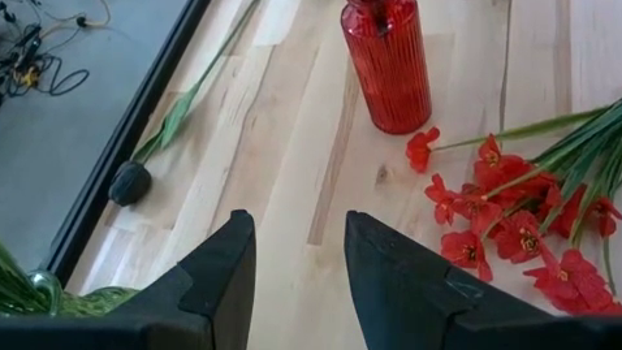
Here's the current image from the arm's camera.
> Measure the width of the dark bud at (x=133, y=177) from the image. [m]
0.034
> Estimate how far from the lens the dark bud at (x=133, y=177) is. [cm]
41.2
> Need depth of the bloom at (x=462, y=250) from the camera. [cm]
24.8
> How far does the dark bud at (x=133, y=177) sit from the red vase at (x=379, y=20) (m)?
0.270
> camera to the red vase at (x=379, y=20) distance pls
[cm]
26.7
